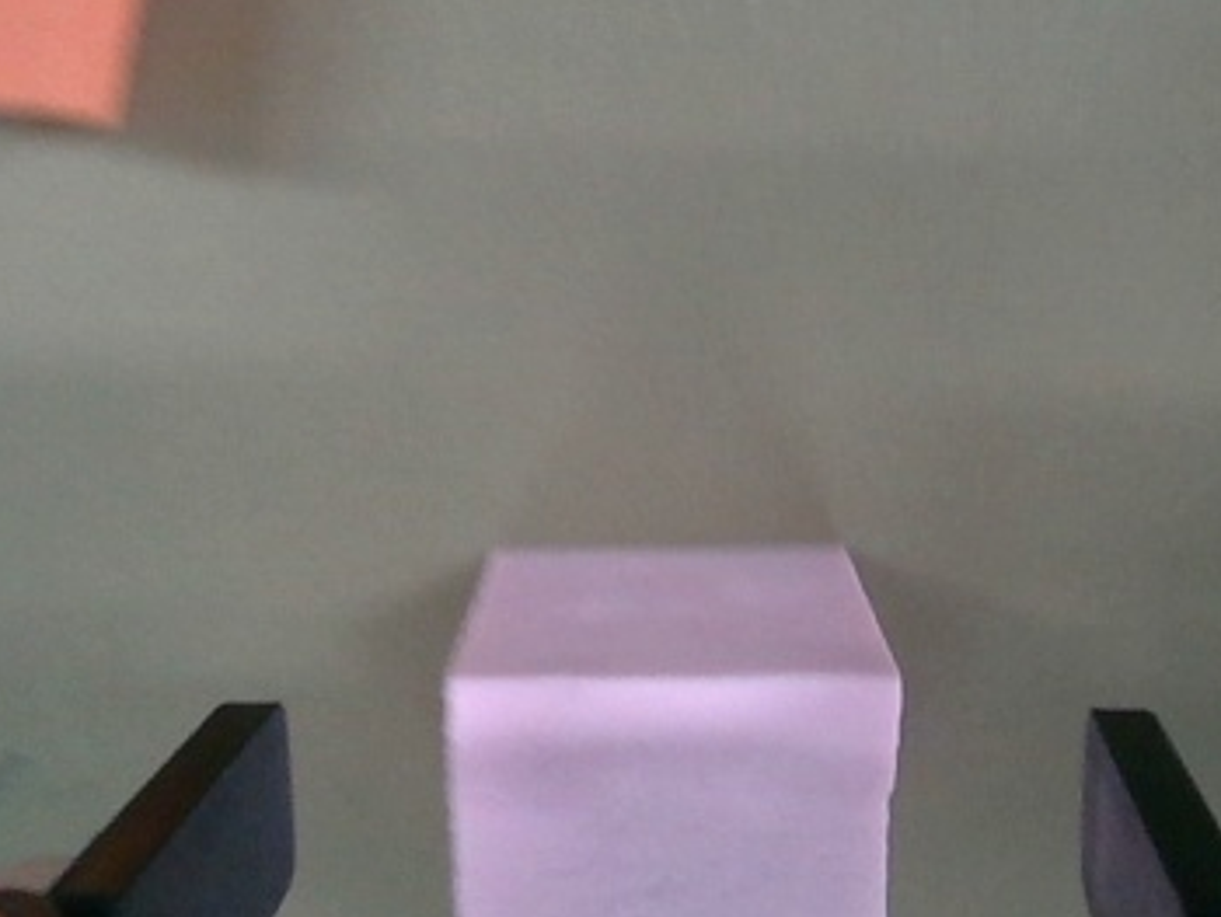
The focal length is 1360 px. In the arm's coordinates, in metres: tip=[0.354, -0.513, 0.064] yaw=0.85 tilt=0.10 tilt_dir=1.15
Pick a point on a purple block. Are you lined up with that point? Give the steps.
Purple block: pixel (671, 723)
Spot straight below the gripper: (682, 734)
Gap right in the picture ≈ -0.002 m
Gap up in the picture ≈ 0.002 m
Picture right, in the arm's axes = (cos(yaw), sin(yaw)) = (cos(0.85), sin(0.85)) = (0.660, 0.751)
Picture up, in the arm's axes = (-sin(yaw), cos(yaw)) = (-0.751, 0.660)
Move = gap right × picture right + gap up × picture up = -0.002 × (0.660, 0.751) + 0.002 × (-0.751, 0.660) = (-0.003, 0.000) m
New position = tip + move = (0.354, -0.513) + (-0.003, 0.000) = (0.351, -0.513) m
Length of the move = √((-0.003)² + 0.000²) = 0.003 m
Lined up (within 0.02 m)? 0.003 < 0.02, so yes
